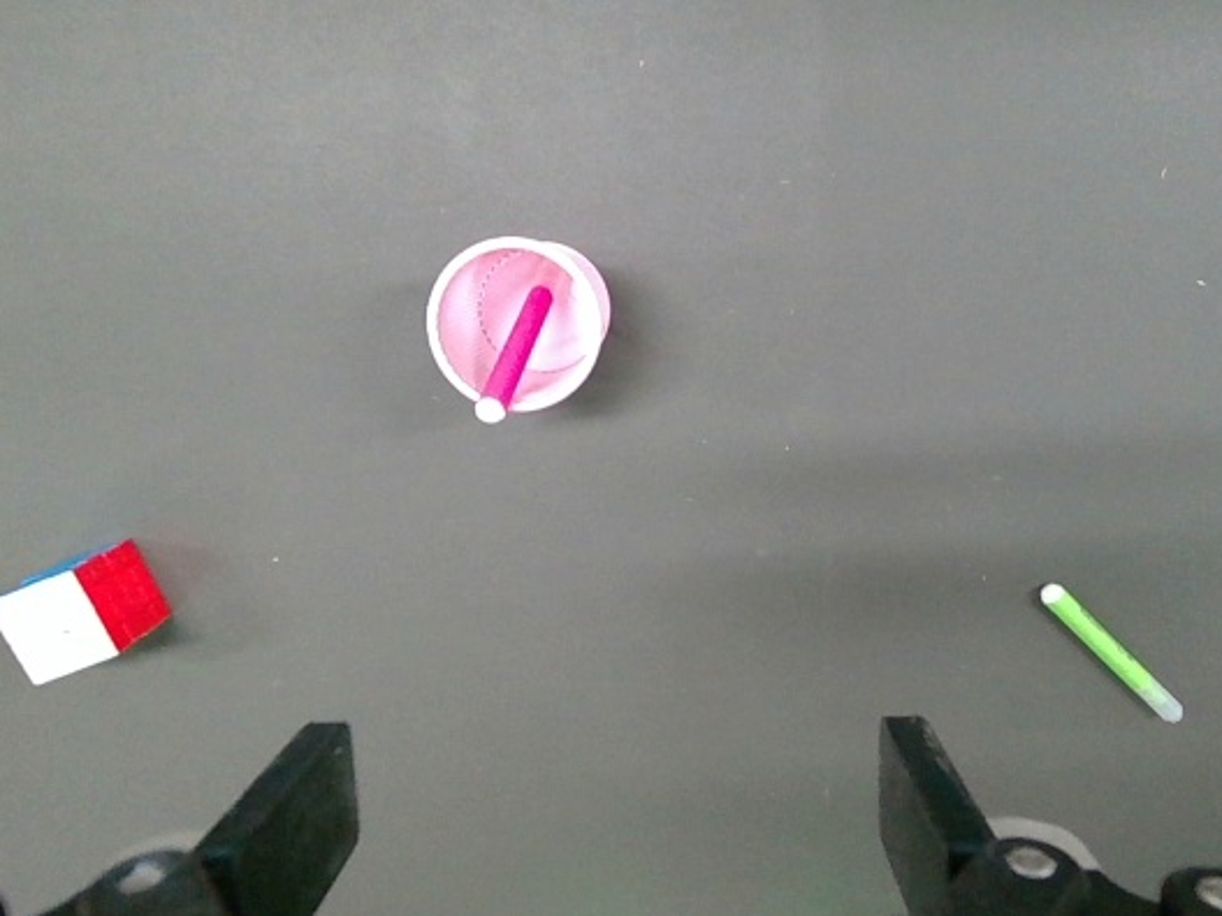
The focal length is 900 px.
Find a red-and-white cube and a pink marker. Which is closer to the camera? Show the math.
Red-and-white cube: pixel (75, 615), depth ≈ 54.1 cm
Pink marker: pixel (513, 360), depth ≈ 47.5 cm
Compare the depths: 47.5 < 54.1
Answer: pink marker
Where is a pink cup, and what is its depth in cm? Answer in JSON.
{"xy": [481, 291], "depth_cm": 53.2}
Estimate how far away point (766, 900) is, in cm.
65.3
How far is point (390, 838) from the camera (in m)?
0.646
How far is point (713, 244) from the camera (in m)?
0.546
